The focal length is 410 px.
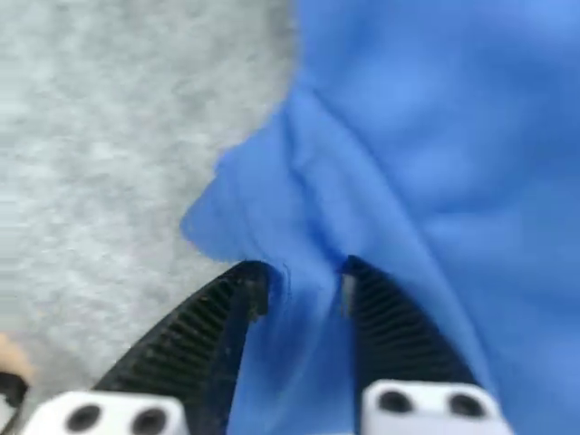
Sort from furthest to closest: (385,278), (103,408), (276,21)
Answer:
(385,278) → (276,21) → (103,408)

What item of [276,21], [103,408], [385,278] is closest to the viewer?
[103,408]

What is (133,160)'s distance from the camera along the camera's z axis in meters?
0.113

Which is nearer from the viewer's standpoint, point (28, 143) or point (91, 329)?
point (28, 143)

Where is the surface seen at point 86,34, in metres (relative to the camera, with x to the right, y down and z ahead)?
(-0.047, -0.043, 0.099)

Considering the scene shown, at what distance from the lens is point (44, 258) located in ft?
0.427

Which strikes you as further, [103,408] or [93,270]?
[93,270]

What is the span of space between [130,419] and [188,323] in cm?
2.9

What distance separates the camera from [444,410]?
7.4cm

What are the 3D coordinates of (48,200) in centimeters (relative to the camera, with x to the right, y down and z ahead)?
(-6.9, -0.4, 12.0)

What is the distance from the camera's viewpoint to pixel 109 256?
128 mm

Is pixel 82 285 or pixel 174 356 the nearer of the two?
pixel 174 356

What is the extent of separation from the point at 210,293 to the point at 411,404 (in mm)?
57

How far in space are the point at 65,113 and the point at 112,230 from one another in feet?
0.116

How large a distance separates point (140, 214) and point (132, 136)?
0.024m

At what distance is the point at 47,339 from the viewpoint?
0.478 feet

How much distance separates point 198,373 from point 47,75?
0.268 feet

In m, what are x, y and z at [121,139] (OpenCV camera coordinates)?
(-0.044, -0.020, 0.111)

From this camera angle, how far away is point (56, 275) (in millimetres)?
133

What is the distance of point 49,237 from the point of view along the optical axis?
4.98 inches

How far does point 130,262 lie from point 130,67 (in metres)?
0.059

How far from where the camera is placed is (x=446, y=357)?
0.299ft

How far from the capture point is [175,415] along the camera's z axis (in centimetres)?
7.4
